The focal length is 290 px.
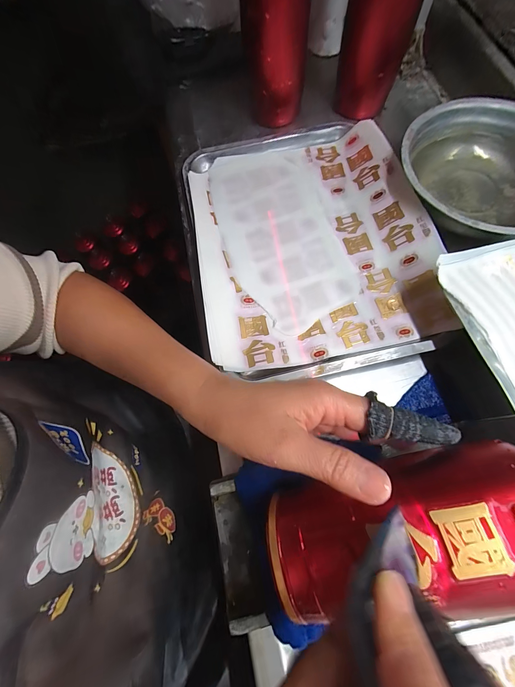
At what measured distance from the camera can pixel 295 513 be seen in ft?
0.63

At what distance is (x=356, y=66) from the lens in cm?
40.0

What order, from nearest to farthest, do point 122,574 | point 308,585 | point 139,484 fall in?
point 308,585 < point 122,574 < point 139,484

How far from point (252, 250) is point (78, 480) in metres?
0.29

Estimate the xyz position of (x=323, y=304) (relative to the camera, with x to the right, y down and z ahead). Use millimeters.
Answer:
(75, -44, 324)

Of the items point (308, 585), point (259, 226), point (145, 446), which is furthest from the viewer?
point (259, 226)

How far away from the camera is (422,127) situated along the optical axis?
0.35 m

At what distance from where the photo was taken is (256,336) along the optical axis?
1.015 feet

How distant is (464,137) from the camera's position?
367 mm

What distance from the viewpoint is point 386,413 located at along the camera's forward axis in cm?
17.3

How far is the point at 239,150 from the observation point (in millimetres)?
402

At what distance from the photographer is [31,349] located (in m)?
0.27

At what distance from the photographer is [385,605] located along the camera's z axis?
0.10 m

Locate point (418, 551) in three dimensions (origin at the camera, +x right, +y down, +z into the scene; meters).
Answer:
(0.083, 0.107, 0.146)

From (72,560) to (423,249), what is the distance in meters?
0.41

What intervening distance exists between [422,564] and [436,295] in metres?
0.25

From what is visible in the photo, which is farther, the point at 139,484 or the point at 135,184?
the point at 135,184

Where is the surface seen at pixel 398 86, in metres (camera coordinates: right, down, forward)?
(0.220, -0.399, 0.443)

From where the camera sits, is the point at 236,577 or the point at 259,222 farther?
the point at 259,222

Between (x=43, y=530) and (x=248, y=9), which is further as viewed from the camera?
(x=248, y=9)

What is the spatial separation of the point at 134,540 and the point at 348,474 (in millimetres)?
187

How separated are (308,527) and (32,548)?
0.505ft

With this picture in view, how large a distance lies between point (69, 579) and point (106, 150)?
1601mm
